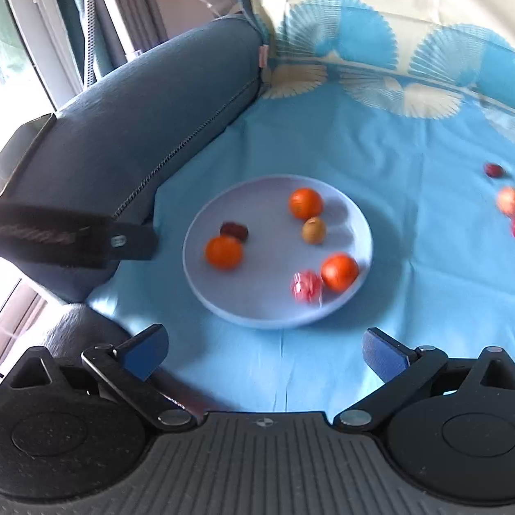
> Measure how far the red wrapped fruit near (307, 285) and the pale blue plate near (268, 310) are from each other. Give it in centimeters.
4.3 centimeters.
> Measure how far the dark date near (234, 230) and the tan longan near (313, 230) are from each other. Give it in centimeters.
8.6 centimeters.
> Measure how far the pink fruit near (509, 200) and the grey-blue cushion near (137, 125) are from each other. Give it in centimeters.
49.5 centimeters.
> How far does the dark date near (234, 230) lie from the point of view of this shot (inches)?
13.1 inches.
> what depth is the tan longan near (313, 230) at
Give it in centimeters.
31.3 centimeters.
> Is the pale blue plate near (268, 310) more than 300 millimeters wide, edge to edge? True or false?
False.
